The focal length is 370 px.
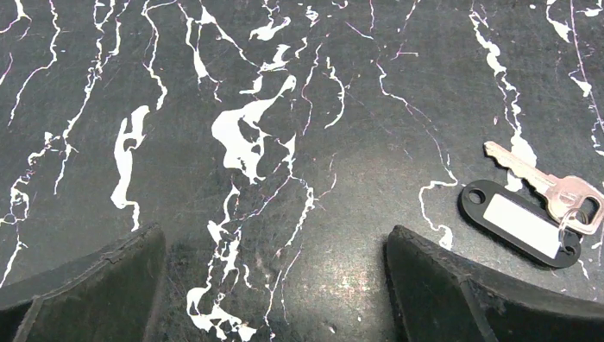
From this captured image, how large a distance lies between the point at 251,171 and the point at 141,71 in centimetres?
8.2

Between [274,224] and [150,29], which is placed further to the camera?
[150,29]

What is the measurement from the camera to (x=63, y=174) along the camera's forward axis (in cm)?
16.7

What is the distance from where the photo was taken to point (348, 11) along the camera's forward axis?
0.20 meters

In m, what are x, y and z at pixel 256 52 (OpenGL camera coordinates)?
(-0.023, 0.061, -0.193)

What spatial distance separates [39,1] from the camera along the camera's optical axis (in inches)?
8.21

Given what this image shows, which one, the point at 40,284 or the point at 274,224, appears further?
the point at 274,224

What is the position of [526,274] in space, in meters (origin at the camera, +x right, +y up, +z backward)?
(0.089, -0.041, -0.149)

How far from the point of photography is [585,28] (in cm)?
19.6

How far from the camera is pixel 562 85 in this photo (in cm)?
18.3

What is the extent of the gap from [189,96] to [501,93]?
149 mm

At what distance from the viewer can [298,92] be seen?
7.19 inches

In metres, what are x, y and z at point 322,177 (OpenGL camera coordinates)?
(0.009, -0.003, -0.166)

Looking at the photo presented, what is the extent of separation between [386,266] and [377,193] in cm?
3.1

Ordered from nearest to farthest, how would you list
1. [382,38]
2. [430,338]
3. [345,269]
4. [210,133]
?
[430,338], [345,269], [210,133], [382,38]

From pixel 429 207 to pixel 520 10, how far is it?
0.400 feet

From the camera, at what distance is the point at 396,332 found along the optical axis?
0.461ft

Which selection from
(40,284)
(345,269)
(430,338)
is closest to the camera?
(40,284)

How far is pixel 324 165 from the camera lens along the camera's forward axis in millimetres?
168

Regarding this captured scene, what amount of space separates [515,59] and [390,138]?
0.08 meters

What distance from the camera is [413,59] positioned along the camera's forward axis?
0.623 ft

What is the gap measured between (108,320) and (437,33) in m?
0.19
